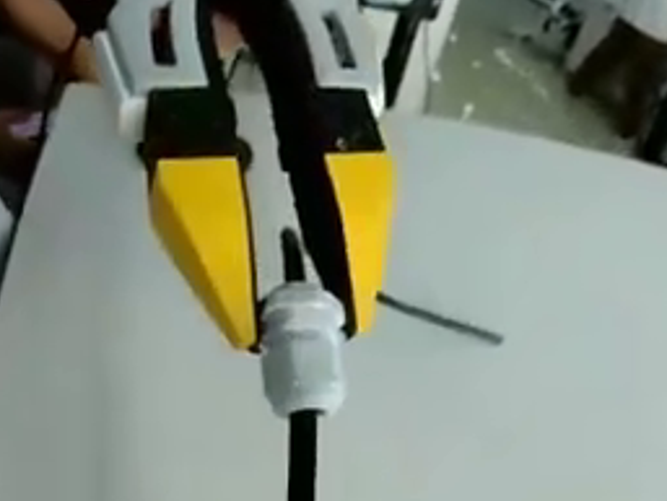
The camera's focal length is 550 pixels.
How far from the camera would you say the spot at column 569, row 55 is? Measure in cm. Around 391.5cm.
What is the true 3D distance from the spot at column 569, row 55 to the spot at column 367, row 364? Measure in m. Around 4.331m.
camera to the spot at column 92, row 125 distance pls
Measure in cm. Around 48.2cm.
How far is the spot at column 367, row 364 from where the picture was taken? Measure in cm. Around 35.9cm.
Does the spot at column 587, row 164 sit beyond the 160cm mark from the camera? No.
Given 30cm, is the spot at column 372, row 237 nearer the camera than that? Yes.
